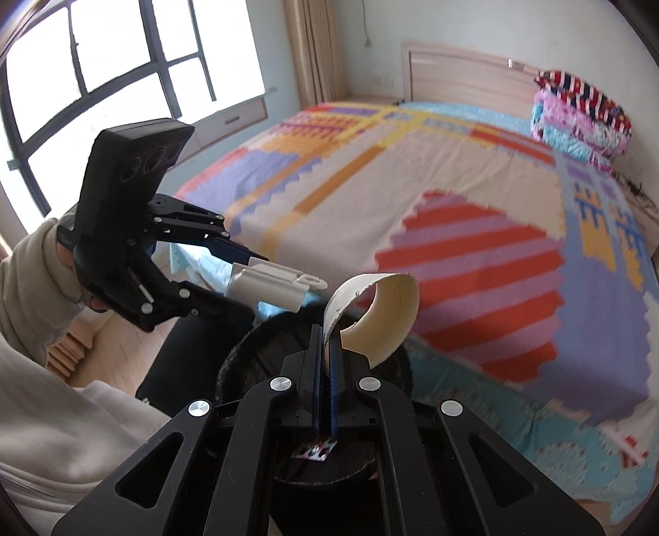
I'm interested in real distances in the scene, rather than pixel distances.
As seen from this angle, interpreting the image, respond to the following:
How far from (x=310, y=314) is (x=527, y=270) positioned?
10.41 inches

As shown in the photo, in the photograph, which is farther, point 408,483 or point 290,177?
point 290,177

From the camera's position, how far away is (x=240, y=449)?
4.9cm

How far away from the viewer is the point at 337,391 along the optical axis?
0.073 meters

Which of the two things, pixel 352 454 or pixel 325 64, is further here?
pixel 325 64

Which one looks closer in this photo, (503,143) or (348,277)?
(348,277)

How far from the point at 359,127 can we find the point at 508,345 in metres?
0.453

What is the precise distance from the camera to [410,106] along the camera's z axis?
1568mm

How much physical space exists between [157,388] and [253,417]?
0.385 meters

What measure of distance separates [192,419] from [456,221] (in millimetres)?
269

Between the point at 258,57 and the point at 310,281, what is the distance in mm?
1862

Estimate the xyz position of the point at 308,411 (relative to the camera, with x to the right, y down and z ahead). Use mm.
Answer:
(-6, 42, 68)

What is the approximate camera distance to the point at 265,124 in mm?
1605

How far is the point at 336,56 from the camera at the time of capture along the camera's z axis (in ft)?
5.395

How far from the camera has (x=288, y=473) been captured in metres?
0.232

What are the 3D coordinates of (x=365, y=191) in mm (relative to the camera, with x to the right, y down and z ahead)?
(43, -92, 300)

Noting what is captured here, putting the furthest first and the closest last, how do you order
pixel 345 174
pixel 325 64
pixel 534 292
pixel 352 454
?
pixel 325 64, pixel 345 174, pixel 352 454, pixel 534 292

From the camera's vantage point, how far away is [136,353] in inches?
39.86

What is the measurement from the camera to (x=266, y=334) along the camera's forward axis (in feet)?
1.119

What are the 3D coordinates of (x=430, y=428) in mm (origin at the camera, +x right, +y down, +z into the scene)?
(29, 46, 60)

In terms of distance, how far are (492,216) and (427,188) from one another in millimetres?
86

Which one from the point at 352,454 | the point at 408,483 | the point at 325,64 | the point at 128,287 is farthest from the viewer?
the point at 325,64

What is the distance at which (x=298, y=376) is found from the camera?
8.2 cm
